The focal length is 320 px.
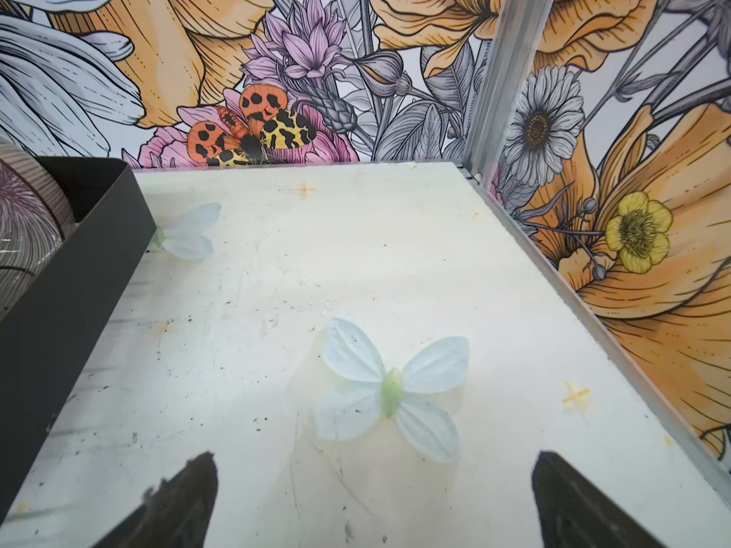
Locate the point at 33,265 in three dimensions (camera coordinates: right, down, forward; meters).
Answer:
(-0.230, -0.006, 0.232)

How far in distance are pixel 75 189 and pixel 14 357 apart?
0.155 metres

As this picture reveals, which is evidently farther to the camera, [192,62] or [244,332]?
[192,62]

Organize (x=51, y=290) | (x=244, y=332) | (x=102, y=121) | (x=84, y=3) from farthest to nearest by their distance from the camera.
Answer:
(x=102, y=121)
(x=84, y=3)
(x=244, y=332)
(x=51, y=290)

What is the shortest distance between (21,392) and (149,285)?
4.54 inches

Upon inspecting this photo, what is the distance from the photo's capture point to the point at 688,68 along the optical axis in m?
0.232

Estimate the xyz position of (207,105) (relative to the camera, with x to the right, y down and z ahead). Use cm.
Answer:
(-17.8, -17.7, 37.8)

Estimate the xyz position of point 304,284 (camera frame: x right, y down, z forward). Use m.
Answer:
(-0.048, 0.009, 0.262)

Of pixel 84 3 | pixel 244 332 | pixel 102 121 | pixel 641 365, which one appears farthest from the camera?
pixel 102 121

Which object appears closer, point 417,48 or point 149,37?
point 149,37

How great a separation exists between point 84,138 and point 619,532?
20.22 inches

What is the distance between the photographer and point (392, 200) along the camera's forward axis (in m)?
0.359

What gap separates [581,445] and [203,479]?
205mm

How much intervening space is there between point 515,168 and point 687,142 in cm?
19.8

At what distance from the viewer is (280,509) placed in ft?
0.512

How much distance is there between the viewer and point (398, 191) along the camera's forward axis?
1.221ft

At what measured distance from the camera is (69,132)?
14.43 inches

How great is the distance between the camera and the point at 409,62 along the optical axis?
0.392m

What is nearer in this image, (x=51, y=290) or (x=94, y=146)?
(x=51, y=290)

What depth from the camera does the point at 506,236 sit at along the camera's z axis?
1.065 ft

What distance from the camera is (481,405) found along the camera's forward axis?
19.9 cm

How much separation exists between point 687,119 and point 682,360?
0.566 feet

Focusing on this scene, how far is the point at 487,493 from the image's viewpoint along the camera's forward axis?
0.540ft
